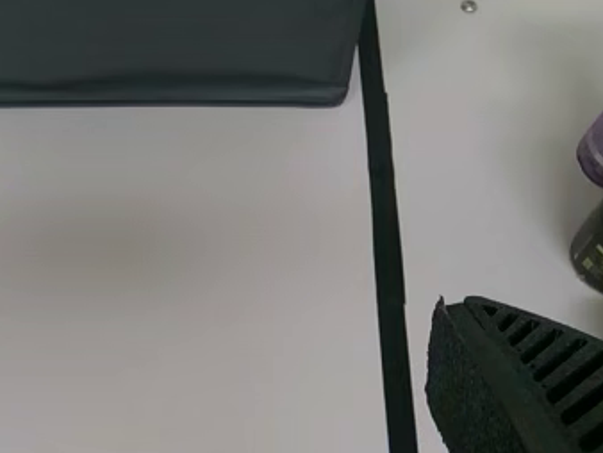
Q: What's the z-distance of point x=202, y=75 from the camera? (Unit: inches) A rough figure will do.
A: about 20in
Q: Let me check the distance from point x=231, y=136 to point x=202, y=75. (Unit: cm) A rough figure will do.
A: about 5cm
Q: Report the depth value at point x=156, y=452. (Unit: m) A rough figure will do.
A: about 0.41m
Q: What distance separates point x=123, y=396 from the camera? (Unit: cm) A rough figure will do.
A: about 43cm
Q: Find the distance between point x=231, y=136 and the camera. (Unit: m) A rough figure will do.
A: about 0.53m
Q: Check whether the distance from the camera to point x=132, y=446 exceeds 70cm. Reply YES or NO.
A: NO
